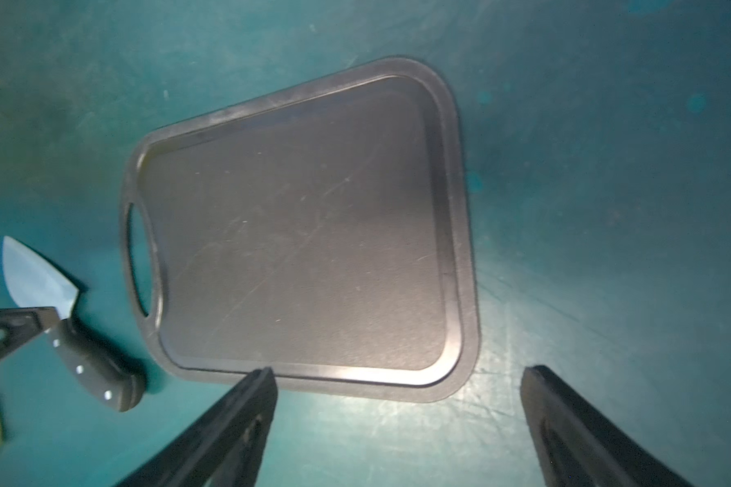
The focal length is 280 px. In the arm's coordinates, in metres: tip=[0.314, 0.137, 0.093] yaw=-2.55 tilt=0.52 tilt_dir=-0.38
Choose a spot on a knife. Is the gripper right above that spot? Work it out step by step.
Knife: pixel (74, 340)
Where the gripper would land: (438, 323)
Error right in the image ~ -0.360 m
Error up in the image ~ -0.053 m
Image right, in the arm's axes = (cos(yaw), sin(yaw)) = (cos(-2.55), sin(-2.55)) = (-0.830, -0.558)
Image up, in the arm's axes = (-sin(yaw), cos(yaw)) = (0.558, -0.830)
Move = error right * image right + error up * image up = -0.360 * (-0.830, -0.558) + (-0.053) * (0.558, -0.830) = (0.269, 0.245) m
Target = tip + move = (0.314, 0.137) + (0.269, 0.245) = (0.583, 0.382) m
Distance to move = sqrt(0.269**2 + 0.245**2) = 0.364 m
Lined up (within 0.02 m)? 0.364 >= 0.02, so no
